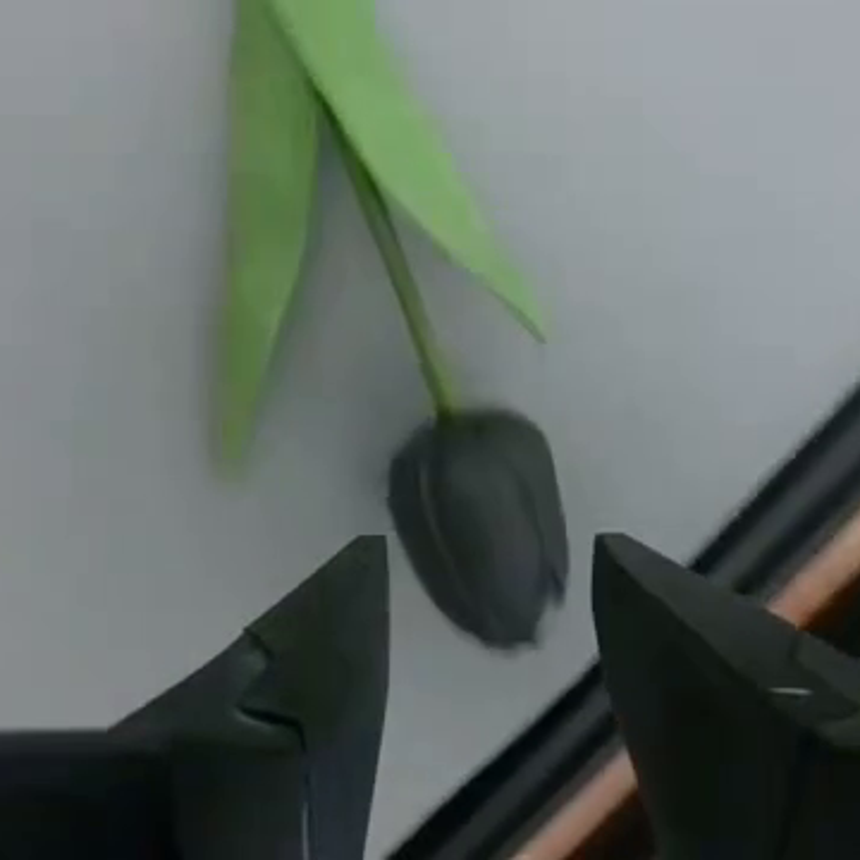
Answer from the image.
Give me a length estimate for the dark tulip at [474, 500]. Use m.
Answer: 0.048 m
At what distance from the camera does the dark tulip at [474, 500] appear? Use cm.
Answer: 14.2 cm
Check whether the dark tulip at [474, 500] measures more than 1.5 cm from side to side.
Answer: yes
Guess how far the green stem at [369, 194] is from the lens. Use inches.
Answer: 5.5 in
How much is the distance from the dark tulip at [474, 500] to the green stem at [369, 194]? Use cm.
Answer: 5.9 cm
